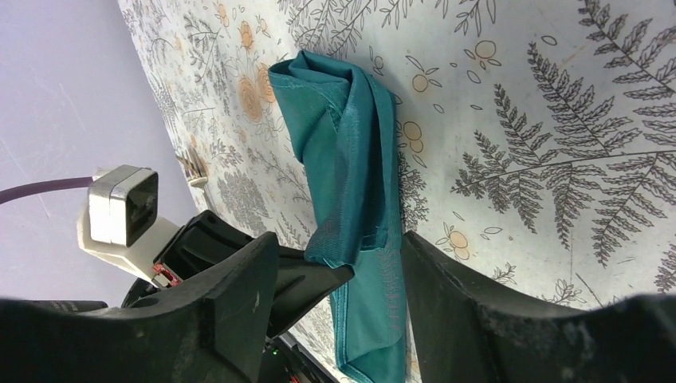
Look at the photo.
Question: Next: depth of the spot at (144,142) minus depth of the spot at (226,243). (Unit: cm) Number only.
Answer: 37.5

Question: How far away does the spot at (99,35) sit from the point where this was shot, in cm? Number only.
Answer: 55.3

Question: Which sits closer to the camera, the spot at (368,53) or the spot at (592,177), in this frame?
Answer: spot at (592,177)

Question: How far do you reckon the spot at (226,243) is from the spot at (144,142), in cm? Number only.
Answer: 48.5

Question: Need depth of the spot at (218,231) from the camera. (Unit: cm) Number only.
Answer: 25.4

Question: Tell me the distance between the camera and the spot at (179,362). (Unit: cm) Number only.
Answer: 6.0

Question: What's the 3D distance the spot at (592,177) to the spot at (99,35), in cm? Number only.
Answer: 69.5

